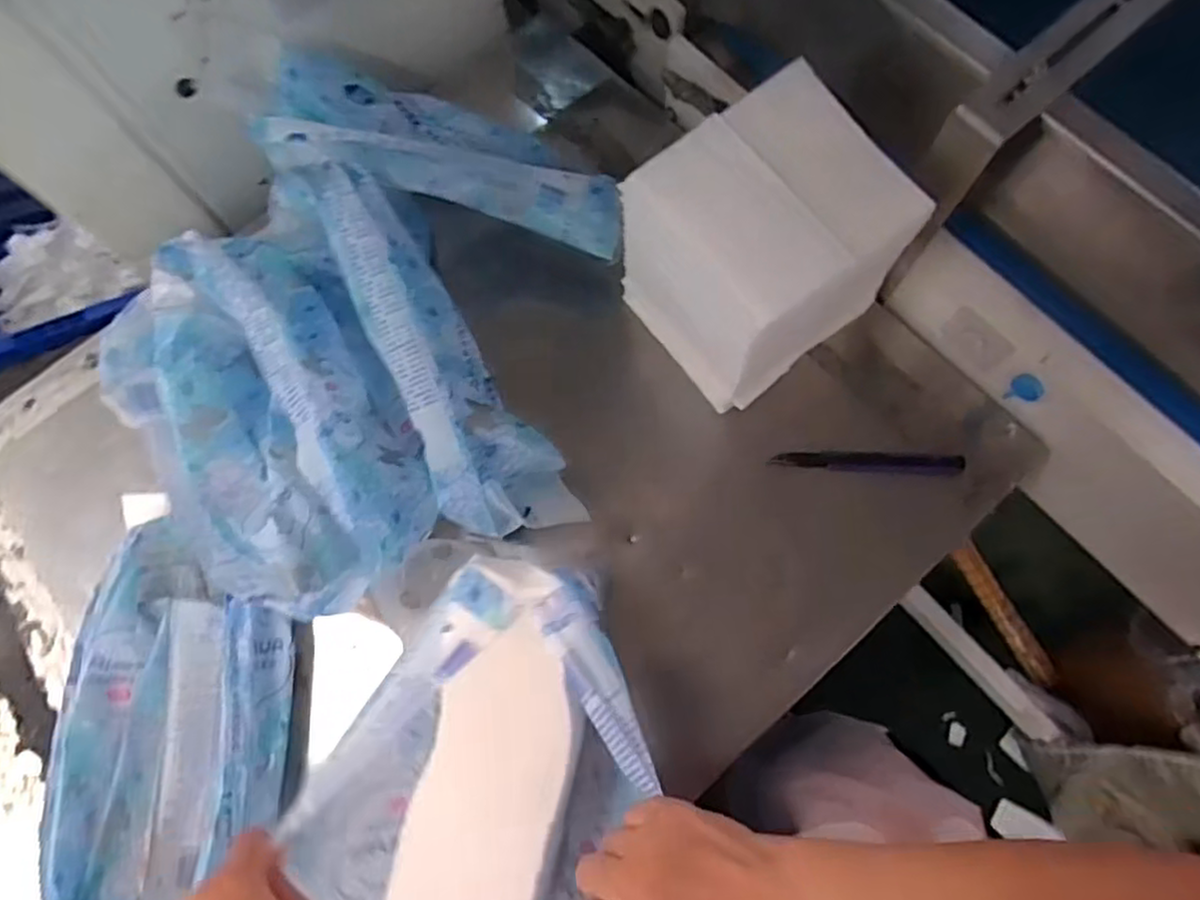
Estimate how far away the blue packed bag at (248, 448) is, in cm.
57.0
